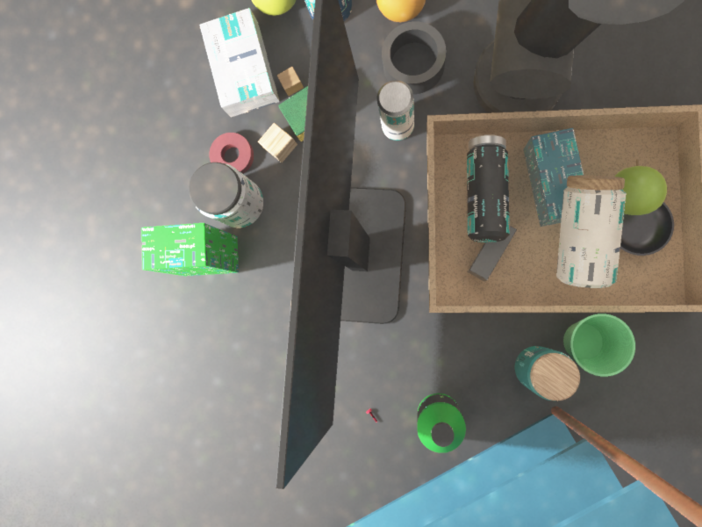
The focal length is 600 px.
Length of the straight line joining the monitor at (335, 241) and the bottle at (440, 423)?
28.9 cm
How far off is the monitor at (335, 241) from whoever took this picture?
70.6 cm
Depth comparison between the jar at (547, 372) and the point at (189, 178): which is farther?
the point at (189, 178)
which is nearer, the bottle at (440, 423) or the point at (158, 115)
the bottle at (440, 423)
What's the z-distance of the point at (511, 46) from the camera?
80.0 cm
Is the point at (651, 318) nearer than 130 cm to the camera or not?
yes
